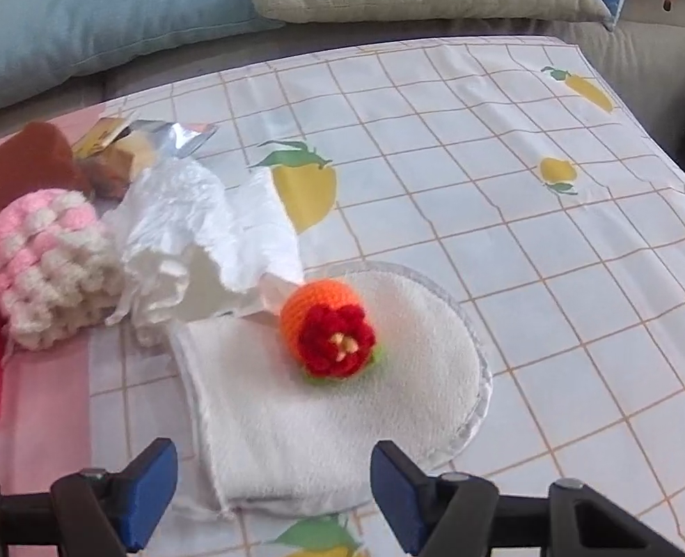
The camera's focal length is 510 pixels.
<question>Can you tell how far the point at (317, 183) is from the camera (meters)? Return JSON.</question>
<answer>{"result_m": 0.361}</answer>
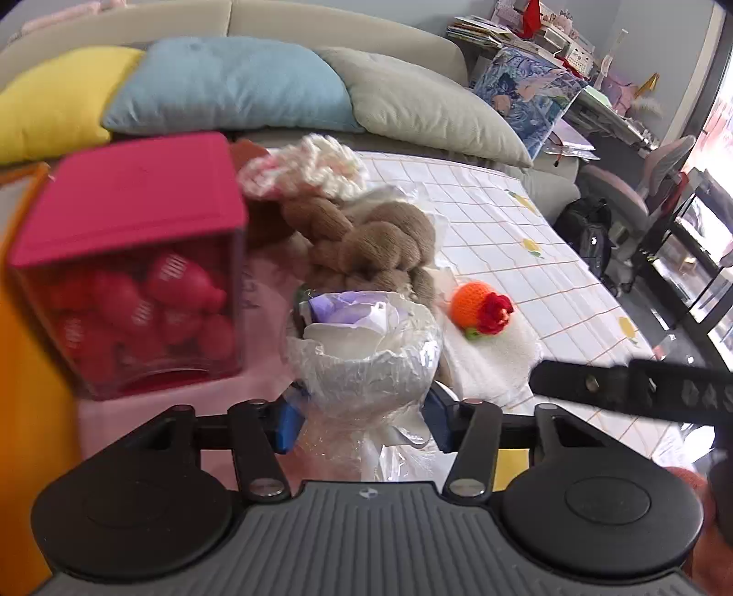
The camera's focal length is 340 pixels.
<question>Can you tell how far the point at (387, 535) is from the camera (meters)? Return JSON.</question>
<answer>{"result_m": 0.049}</answer>
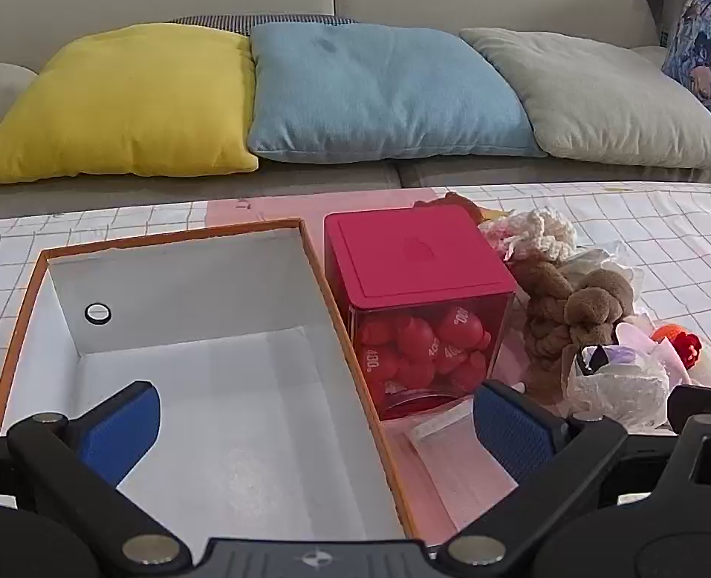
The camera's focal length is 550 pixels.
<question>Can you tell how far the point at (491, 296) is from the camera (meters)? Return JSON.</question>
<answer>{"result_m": 0.369}</answer>
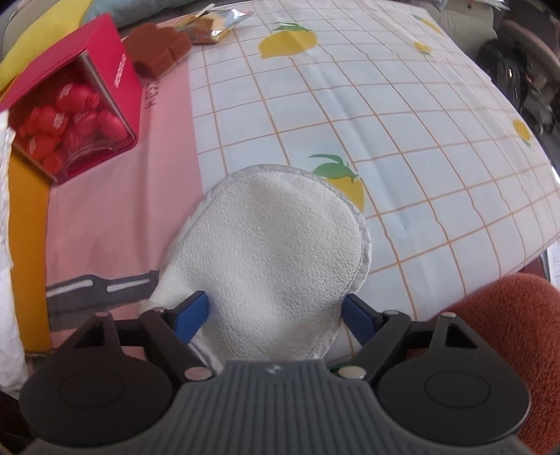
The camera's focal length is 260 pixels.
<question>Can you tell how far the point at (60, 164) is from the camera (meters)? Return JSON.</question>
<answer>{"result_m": 0.193}</answer>
